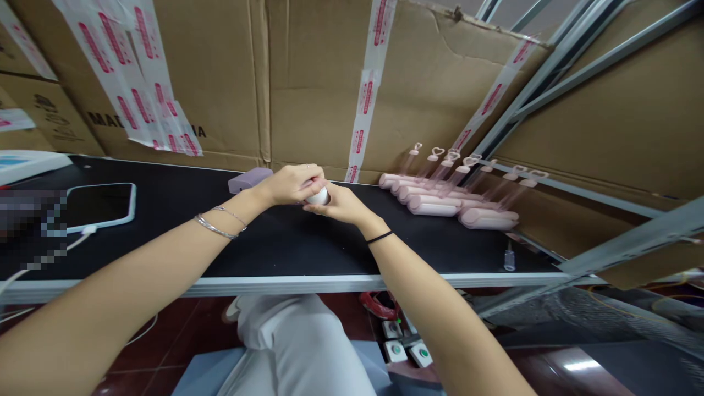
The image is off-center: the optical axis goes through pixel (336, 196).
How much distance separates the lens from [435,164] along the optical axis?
0.476m

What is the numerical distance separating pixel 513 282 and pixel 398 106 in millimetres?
551

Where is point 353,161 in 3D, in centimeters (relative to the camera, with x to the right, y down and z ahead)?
(5.0, -14.0, 52.1)

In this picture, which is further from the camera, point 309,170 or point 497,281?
point 497,281

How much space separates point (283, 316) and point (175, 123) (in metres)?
0.613

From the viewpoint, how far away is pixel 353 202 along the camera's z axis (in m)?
0.269

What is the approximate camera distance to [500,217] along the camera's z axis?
1.351 ft

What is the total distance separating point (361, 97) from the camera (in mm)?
415

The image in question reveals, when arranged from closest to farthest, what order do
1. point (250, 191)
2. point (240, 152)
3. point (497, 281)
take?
point (250, 191) → point (497, 281) → point (240, 152)

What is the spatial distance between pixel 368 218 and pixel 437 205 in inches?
10.18

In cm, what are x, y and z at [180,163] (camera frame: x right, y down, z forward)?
(-42.2, -11.8, 47.0)

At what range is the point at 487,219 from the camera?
0.404 meters

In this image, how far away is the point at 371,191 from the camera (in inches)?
20.83

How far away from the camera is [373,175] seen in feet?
1.843

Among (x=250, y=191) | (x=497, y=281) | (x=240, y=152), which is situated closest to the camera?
(x=250, y=191)

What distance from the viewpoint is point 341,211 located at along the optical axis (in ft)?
0.842

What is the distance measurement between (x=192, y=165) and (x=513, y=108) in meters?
0.867

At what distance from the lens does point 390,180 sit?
0.526 metres

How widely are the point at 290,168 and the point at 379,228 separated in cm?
16.9

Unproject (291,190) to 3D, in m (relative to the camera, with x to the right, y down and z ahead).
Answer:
(-0.061, -0.011, 0.236)

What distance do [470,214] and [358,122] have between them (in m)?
0.410
